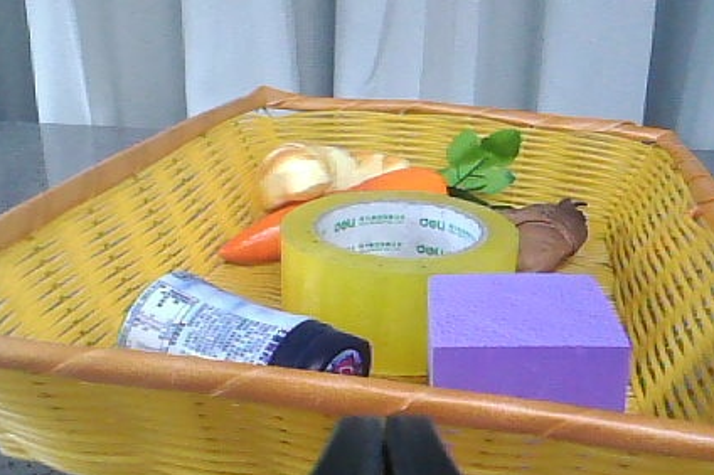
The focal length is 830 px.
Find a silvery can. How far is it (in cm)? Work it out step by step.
Position in the image: (239, 332)
Opposite edges: (131, 307), (361, 337)
Apparent span = sqrt((361 - 131)^2 + (337 - 307)^2) = 232 px
True span: about 8.1 cm
Distance from the camera = focal length * true span / apparent span = 830 * 8.1 / 232 = 29.0 cm
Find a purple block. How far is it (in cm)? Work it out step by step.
Position in the image: (526, 336)
Opposite edges: (428, 341), (630, 341)
Apparent span = 630 - 428 = 202 px
True span: about 6.2 cm
Distance from the camera = focal length * true span / apparent span = 830 * 6.2 / 202 = 25.5 cm
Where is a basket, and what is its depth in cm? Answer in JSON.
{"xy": [236, 438], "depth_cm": 23.6}
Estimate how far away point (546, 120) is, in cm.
55.3
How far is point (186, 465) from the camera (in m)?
0.253
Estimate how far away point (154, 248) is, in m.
0.394
